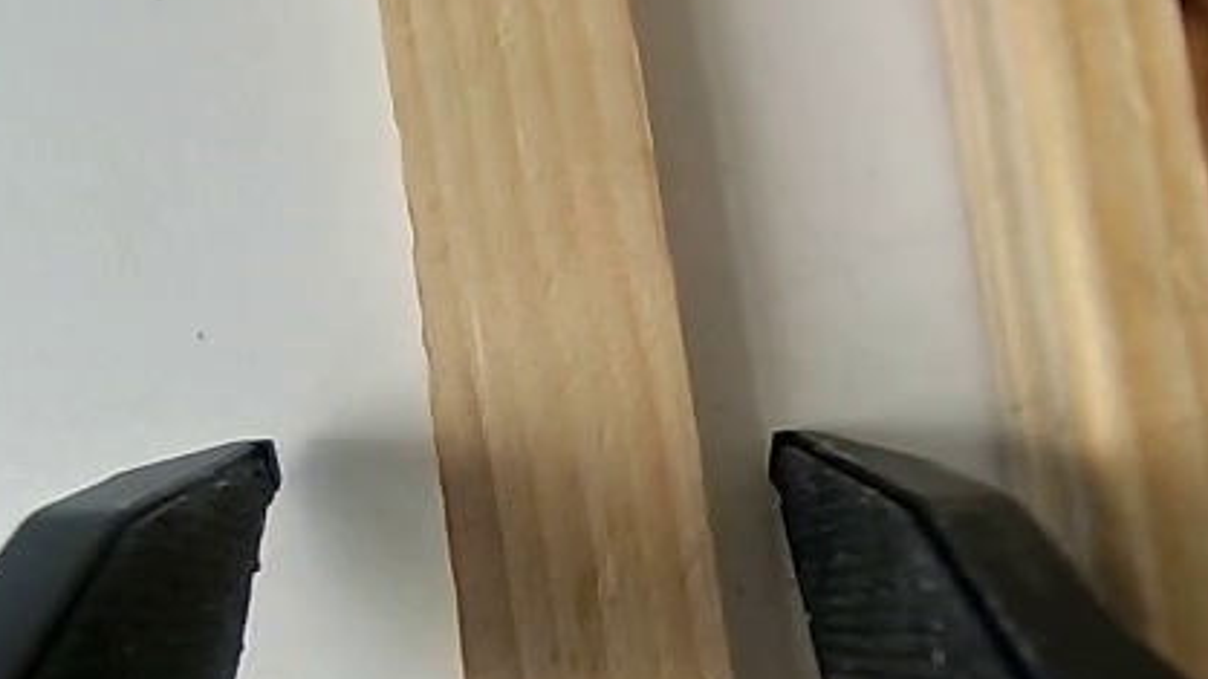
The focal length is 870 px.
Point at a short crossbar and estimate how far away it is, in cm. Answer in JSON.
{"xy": [541, 232], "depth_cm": 9.6}
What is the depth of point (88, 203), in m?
0.11
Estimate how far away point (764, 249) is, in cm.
10.7
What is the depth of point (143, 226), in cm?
11.0
